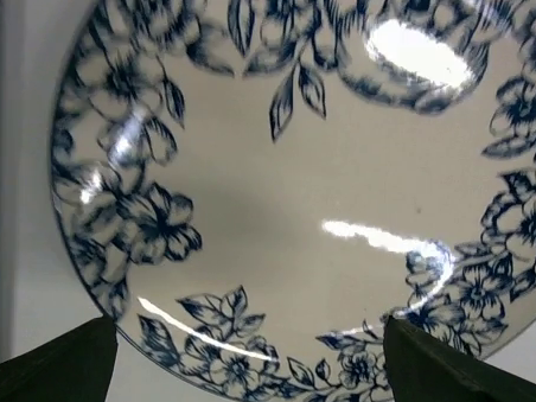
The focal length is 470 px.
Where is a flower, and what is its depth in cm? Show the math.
Position in the image: (527, 107)
Endpoints: (523, 136), (533, 84)
Size in pixels = sqrt((533 - 523)^2 + (136 - 84)^2) = 53 px
Actual size: about 1.9 cm
Depth = focal length * actual size / size in pixels = 470 * 1.9 / 53 = 16.8 cm
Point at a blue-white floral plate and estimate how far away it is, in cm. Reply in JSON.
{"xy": [292, 164], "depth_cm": 18.4}
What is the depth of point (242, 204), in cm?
19.2
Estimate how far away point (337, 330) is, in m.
0.229
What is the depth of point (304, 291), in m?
0.216
